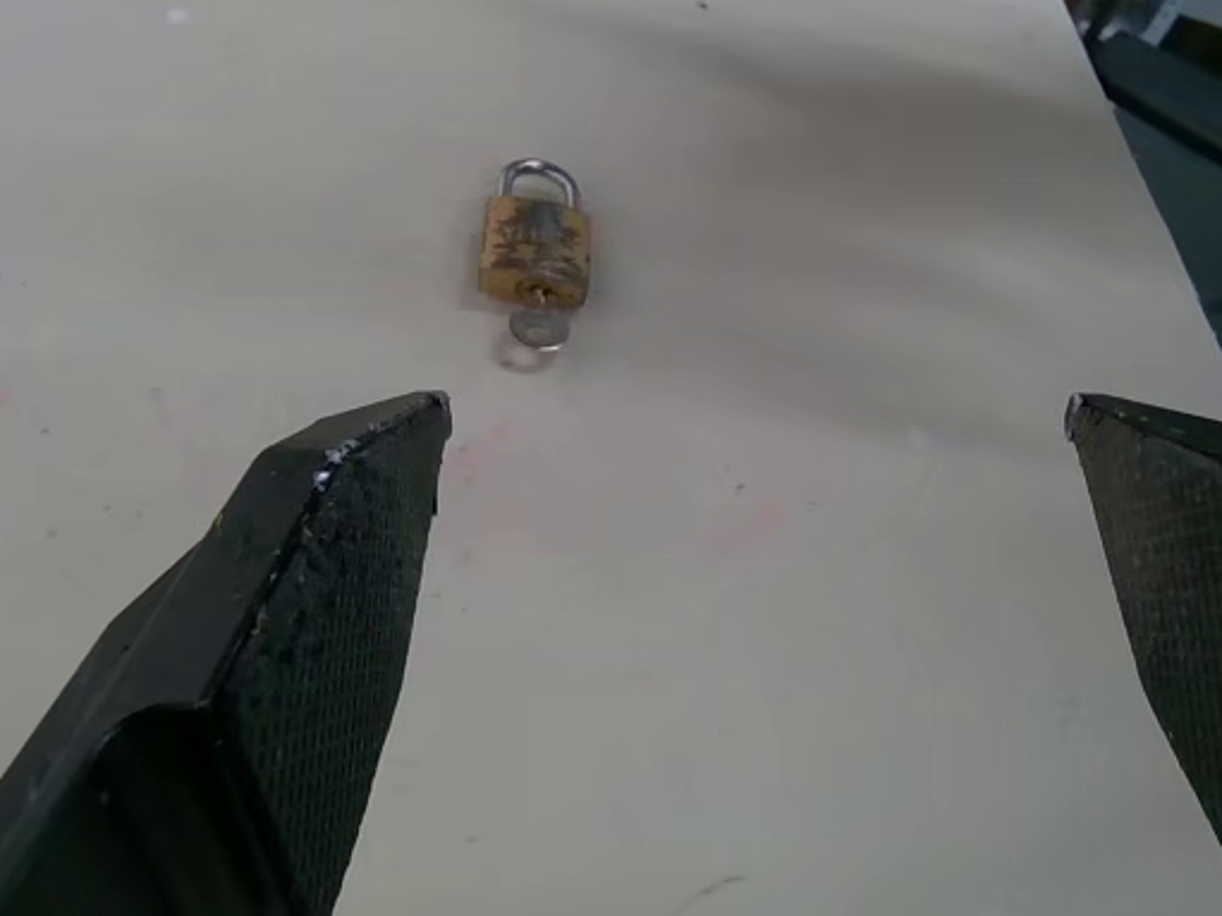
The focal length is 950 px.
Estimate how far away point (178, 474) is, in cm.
15.3
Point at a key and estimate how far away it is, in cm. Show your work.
Position in the image: (536, 333)
Edge pixels: (510, 330), (570, 330)
Apparent size = 570 - 510 = 60 px
Physical size ≈ 1.2 cm
Distance = focal length * physical size / apparent size = 950 * 1.2 / 60 = 19.0 cm
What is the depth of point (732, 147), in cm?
24.7
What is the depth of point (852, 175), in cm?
25.1
